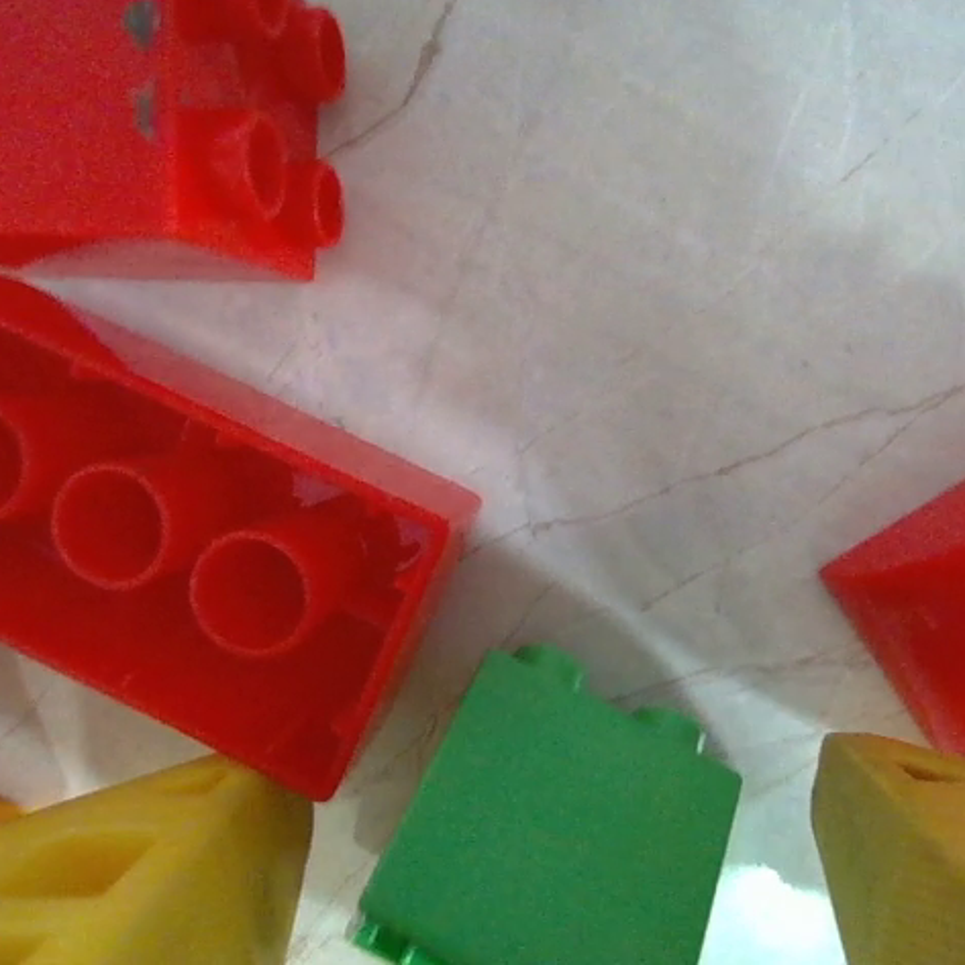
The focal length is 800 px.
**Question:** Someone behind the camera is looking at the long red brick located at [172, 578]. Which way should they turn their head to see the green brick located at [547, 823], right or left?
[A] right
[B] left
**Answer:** [A] right

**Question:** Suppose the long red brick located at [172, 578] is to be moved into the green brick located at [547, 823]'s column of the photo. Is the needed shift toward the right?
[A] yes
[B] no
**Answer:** [A] yes

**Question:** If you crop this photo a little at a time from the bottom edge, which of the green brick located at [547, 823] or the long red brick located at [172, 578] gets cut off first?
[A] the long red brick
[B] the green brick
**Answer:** [B] the green brick

